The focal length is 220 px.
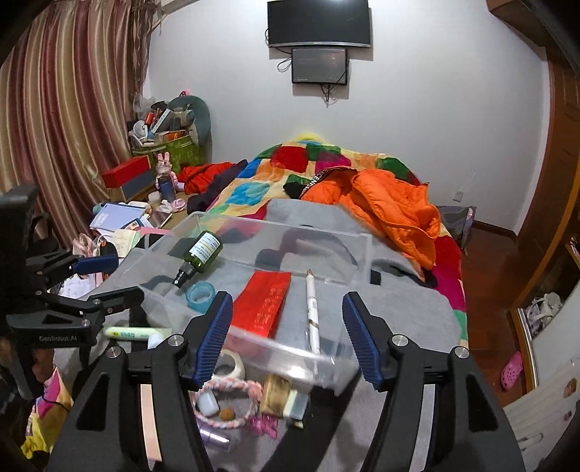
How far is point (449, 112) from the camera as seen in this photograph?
111.8cm

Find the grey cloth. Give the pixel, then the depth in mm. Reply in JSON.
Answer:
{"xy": [398, 301], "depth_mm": 256}

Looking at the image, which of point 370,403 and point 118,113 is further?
point 118,113

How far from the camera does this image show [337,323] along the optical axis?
24.2 centimetres

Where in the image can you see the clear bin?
(276, 350)

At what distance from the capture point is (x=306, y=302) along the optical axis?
25.9 cm

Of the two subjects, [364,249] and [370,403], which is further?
[364,249]

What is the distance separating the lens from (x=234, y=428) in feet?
0.465

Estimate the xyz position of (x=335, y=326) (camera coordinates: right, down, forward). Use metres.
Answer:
(0.057, 0.097, 0.239)

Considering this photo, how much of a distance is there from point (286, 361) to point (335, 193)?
46.7 cm

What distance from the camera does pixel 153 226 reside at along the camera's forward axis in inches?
34.71

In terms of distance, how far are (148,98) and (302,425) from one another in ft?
8.106

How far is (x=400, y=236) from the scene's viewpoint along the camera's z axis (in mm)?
419

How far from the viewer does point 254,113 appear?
1609 mm

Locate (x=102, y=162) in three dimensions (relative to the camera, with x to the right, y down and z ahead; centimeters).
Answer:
(-152.1, -65.4, 131.4)

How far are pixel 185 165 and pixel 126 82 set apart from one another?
3.991 ft

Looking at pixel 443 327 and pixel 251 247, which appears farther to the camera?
pixel 251 247

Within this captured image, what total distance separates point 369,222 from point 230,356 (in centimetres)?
39.9

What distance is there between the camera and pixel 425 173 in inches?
58.31
